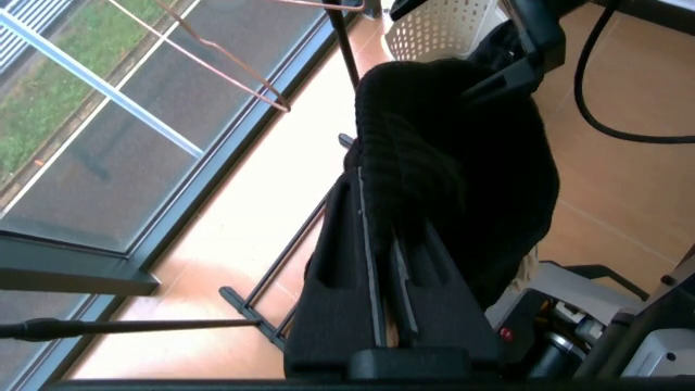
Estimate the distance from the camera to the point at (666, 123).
Roughly 1.23 metres.
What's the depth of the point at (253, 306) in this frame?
About 1.31 metres from the camera.
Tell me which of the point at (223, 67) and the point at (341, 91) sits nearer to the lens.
Should be the point at (223, 67).
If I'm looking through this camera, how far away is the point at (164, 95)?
It's about 1.14 metres away.
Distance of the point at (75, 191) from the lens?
Its depth is about 1.08 metres.
